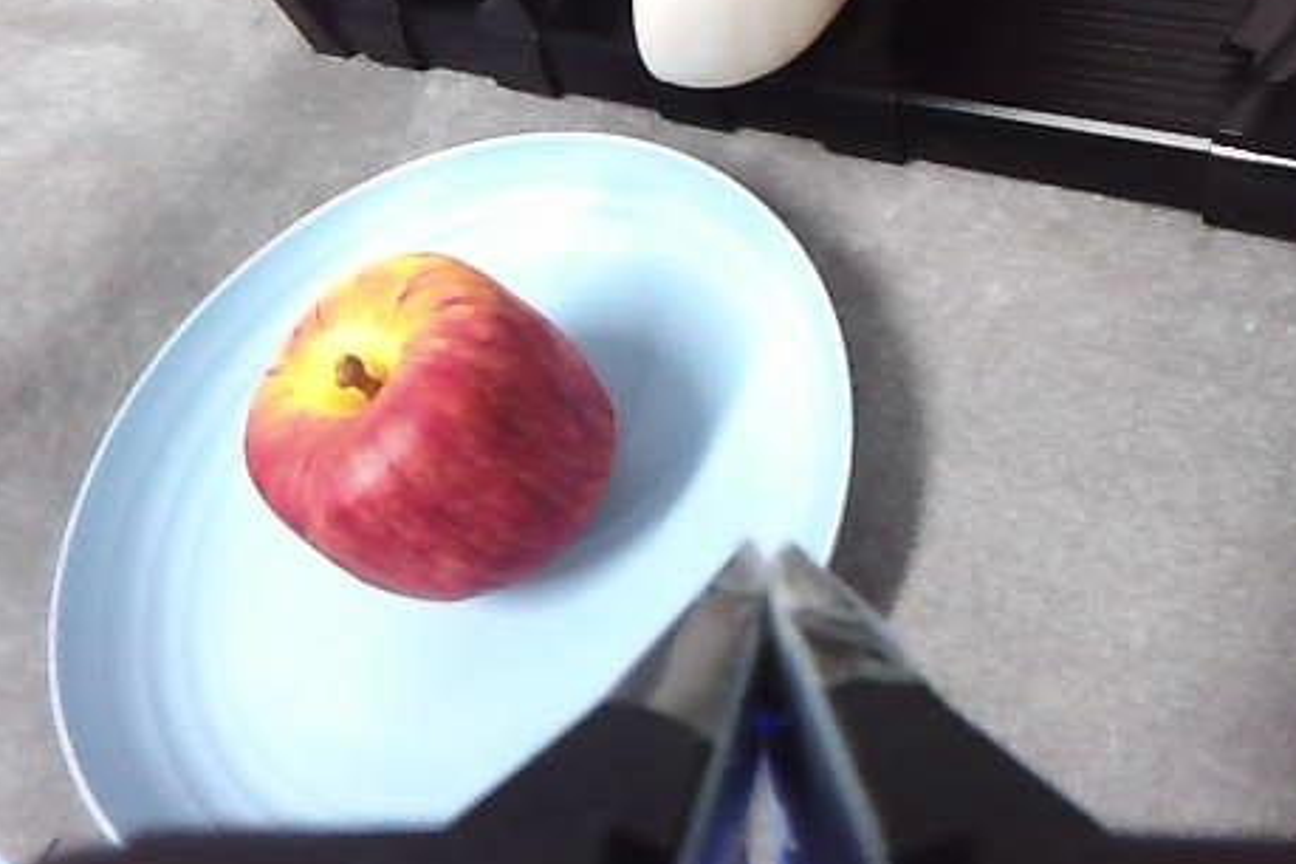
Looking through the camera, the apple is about 9.8 in away.
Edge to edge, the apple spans 2.9 in.
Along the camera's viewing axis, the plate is 12.8 in out.
